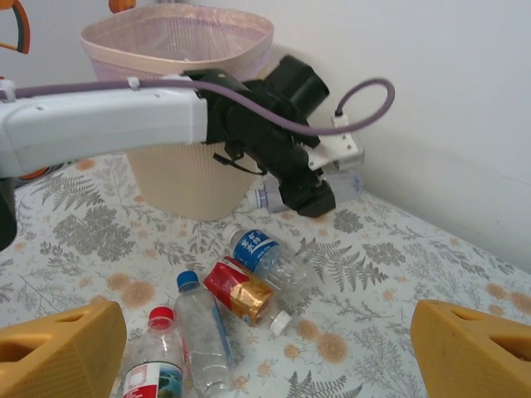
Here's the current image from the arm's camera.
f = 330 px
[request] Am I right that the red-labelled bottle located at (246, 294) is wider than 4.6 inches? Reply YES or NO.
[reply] NO.
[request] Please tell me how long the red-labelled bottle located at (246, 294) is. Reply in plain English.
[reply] 5.2 inches or so.
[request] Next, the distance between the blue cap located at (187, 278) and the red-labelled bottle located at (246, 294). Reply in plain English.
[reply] I get 3.7 inches.
